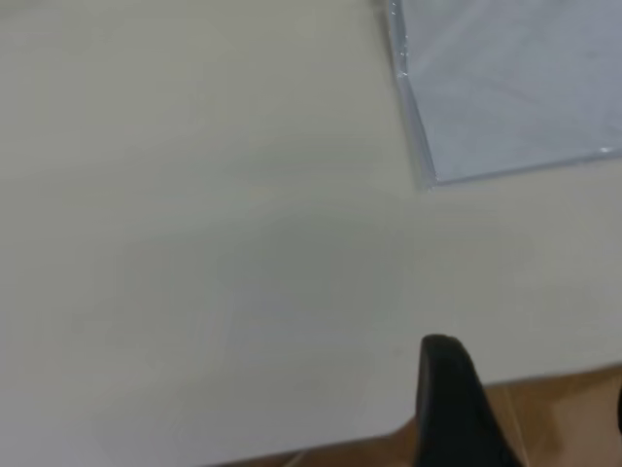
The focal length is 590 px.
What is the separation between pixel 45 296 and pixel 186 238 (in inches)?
4.82

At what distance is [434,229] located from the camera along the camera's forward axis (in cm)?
51.7

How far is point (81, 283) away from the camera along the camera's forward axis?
50.1cm

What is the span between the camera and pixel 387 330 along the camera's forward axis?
0.486 meters

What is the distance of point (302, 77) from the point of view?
57.8cm

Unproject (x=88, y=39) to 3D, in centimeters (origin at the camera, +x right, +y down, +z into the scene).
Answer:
(-22.7, -20.0, 59.7)

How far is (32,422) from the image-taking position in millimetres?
458

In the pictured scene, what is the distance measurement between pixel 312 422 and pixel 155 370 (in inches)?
5.15

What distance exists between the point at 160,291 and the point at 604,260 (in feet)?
1.222

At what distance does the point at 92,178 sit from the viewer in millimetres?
539

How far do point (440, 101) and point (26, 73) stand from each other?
0.398 m

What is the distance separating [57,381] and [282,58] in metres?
0.354

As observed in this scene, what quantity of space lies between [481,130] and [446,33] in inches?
4.41

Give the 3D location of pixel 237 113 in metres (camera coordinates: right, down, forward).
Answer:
(-0.076, -0.120, 0.563)

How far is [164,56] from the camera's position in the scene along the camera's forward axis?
0.588 metres

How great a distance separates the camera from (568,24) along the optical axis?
574mm

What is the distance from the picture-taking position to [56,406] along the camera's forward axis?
46.3cm

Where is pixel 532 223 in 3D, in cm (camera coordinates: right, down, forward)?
(18.5, -1.5, 51.8)
